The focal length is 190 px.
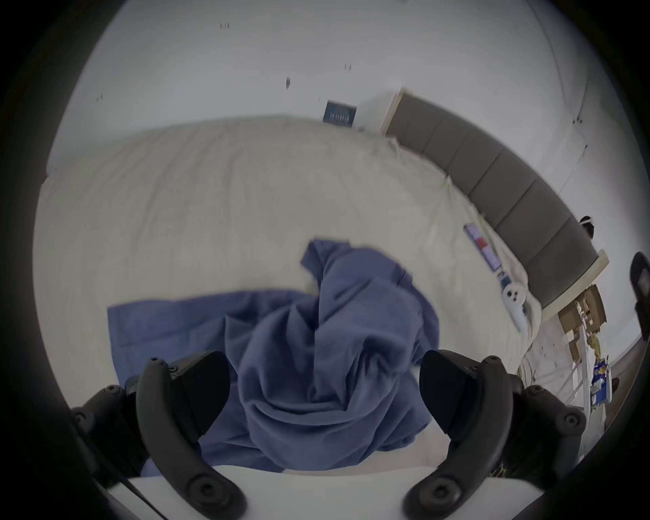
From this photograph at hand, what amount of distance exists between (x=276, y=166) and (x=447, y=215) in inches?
18.26

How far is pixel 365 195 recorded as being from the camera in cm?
40.0

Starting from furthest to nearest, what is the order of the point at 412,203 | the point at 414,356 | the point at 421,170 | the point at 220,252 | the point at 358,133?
the point at 358,133, the point at 421,170, the point at 412,203, the point at 220,252, the point at 414,356

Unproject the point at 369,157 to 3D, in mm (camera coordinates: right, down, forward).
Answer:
(142, -332, 555)

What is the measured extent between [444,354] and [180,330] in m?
0.22

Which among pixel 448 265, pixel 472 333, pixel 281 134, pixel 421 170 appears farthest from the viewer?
pixel 421 170

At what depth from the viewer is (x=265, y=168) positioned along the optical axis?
0.37 m

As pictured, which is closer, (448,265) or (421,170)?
(448,265)

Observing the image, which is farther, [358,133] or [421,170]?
[358,133]

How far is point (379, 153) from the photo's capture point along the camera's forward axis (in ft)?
2.02

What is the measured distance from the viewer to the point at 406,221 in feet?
1.25

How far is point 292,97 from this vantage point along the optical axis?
690 millimetres

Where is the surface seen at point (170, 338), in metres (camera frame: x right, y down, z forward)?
(-0.159, 0.080, 0.143)

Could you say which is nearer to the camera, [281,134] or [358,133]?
[281,134]

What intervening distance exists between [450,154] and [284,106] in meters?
0.78

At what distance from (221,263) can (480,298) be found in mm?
479

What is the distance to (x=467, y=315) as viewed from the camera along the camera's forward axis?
28.2 centimetres

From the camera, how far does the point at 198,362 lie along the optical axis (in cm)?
6.2

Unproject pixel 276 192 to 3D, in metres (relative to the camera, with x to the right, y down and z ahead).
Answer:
(-0.089, -0.122, 0.325)

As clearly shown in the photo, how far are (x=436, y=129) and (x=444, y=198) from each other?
379 millimetres

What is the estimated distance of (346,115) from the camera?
0.84m

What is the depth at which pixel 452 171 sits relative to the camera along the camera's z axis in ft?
1.95

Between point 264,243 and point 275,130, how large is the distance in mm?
521
